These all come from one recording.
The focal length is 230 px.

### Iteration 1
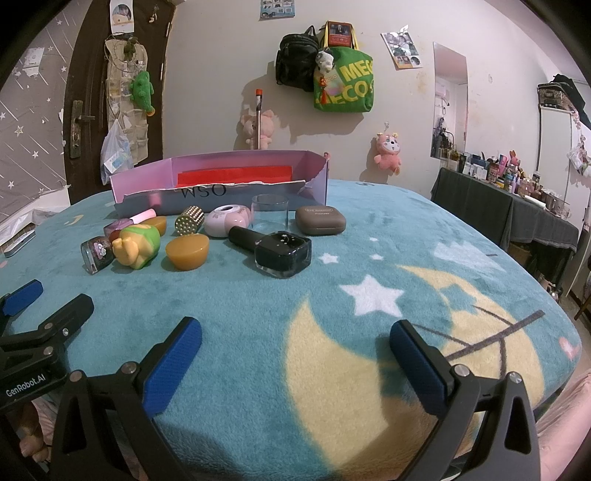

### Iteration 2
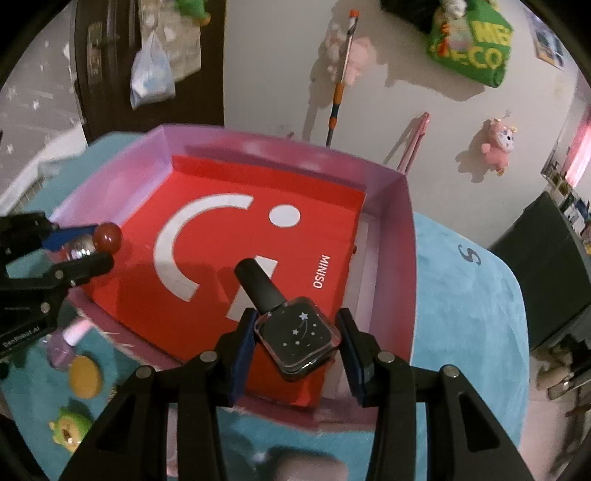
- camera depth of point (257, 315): 11 cm
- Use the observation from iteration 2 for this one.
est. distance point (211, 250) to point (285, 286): 8 cm

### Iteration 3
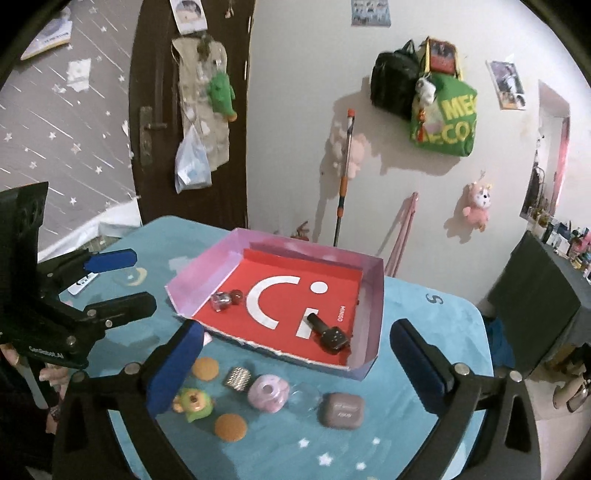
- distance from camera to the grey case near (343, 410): 22 cm
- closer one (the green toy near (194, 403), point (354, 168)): the green toy near (194, 403)
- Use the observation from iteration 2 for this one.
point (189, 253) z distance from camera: 20 cm
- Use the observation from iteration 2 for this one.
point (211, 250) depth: 21 cm

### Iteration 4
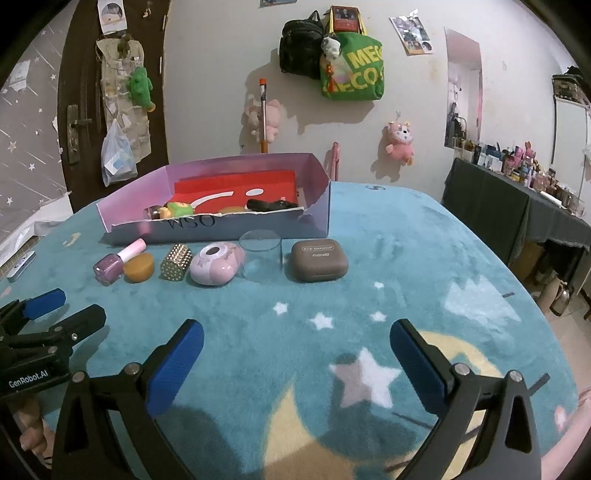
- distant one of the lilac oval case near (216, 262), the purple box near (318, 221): the purple box
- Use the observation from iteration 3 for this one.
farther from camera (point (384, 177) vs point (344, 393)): point (384, 177)
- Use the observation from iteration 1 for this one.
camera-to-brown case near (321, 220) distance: 22 cm
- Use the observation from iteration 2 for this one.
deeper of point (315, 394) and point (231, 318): point (231, 318)
